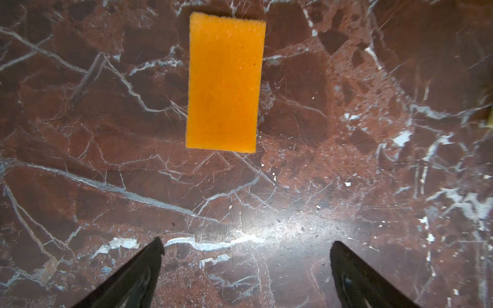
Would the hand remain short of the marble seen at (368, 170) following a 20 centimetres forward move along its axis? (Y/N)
N
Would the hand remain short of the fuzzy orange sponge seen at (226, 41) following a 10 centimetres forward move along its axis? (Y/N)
Y
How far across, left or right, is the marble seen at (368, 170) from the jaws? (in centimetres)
right 14.3 centimetres
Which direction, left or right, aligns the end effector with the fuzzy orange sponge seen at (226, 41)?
left
